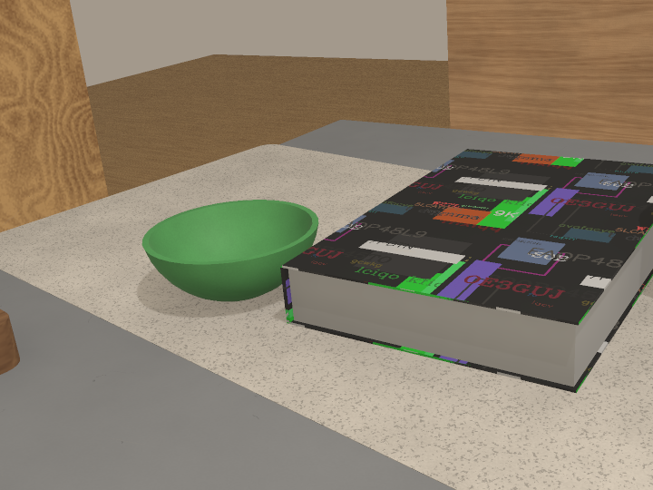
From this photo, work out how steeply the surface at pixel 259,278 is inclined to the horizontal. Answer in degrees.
61°.
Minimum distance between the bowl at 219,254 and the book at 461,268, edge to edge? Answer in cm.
0.5 centimetres.
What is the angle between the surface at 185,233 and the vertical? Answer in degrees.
25°.
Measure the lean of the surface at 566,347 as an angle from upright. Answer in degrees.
0°.
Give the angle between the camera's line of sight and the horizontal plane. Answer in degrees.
22°.
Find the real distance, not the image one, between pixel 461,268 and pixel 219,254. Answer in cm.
14.1 centimetres.
